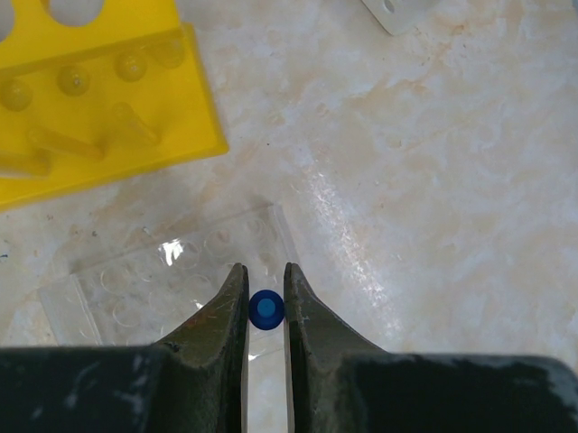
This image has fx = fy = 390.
measured depth of the surface at (179, 59): 8.5 in
the surface at (545, 318) distance from lens: 10.5 in
depth at the surface at (289, 290): 4.6 in
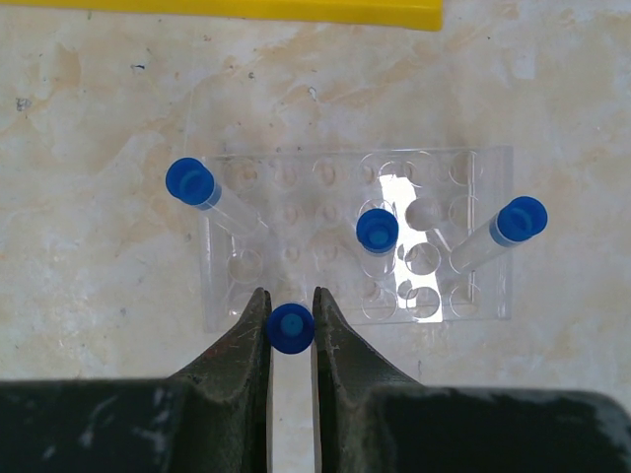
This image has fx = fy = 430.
measured depth of the surface at (311, 320): 4.5 in
the surface at (175, 237) distance from lens: 8.3 in
depth at the surface at (73, 46): 7.9 in
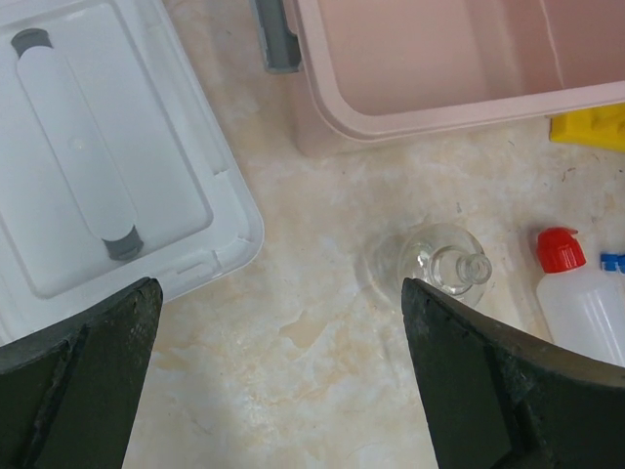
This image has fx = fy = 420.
measured depth of the surface at (7, 71): 12.5 in
the surface at (549, 264) distance from lens: 15.7 in
depth at the surface at (446, 402): 4.4 in
